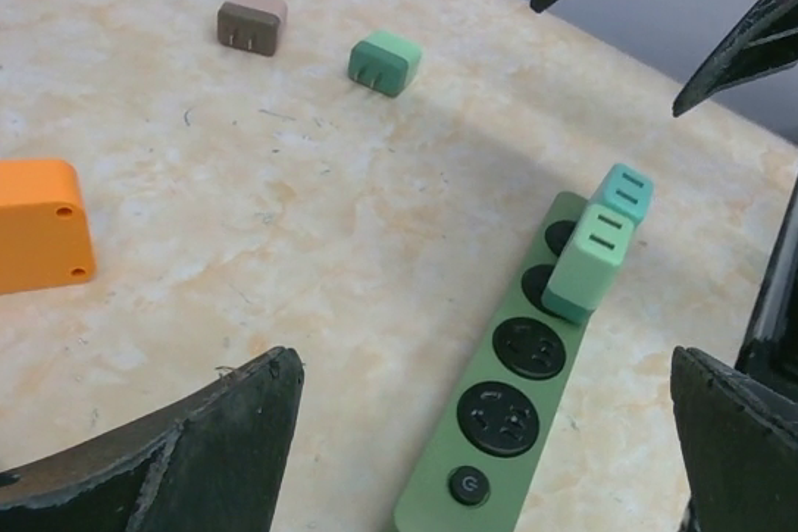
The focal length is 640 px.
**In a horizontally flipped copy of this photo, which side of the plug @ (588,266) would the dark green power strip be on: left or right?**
Right.

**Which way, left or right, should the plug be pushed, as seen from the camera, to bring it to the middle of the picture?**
Left.

